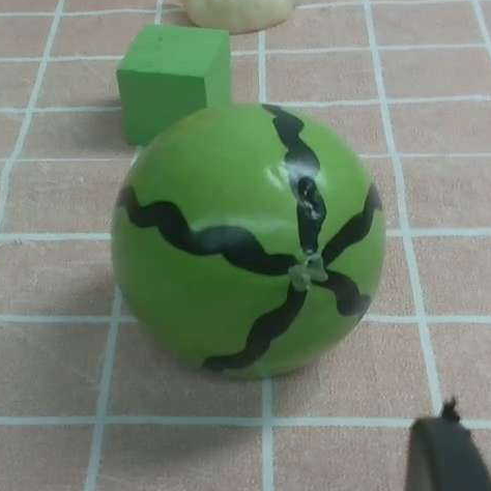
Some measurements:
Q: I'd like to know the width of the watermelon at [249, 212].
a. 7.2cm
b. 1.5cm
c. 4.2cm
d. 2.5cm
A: a
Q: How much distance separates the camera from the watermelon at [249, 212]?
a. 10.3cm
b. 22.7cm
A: b
